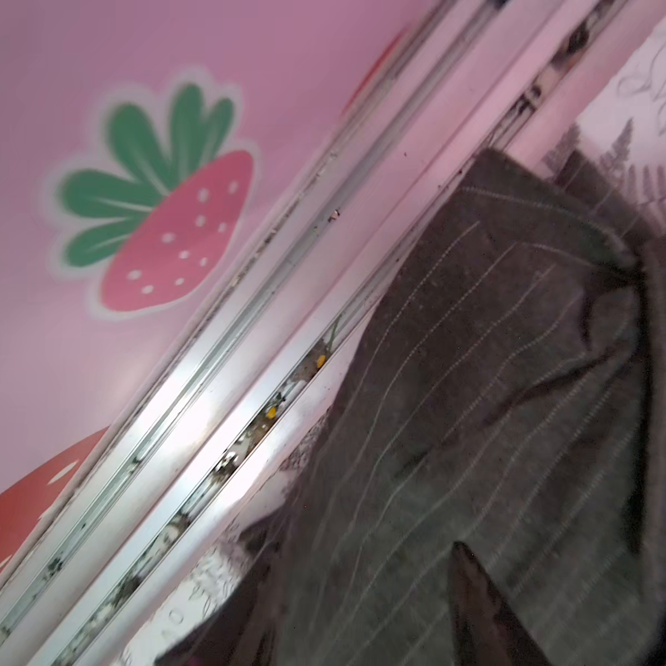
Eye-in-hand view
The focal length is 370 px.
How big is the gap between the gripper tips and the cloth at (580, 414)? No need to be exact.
approx. 7cm

